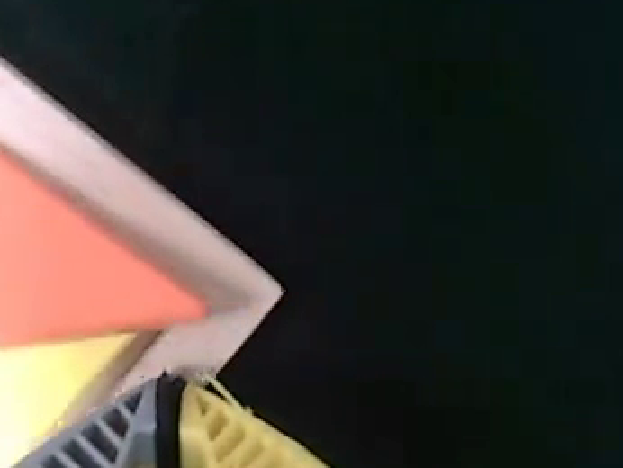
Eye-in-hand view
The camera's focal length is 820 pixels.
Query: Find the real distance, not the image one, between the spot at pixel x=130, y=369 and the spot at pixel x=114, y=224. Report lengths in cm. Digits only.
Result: 2.2
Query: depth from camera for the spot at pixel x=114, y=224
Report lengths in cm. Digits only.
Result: 12.0
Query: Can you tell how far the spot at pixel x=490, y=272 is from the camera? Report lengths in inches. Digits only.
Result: 5.2
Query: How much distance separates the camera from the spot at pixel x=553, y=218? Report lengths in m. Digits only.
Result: 0.131
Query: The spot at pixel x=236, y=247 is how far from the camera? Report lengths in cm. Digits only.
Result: 12.5
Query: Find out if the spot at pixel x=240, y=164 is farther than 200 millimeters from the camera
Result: No.
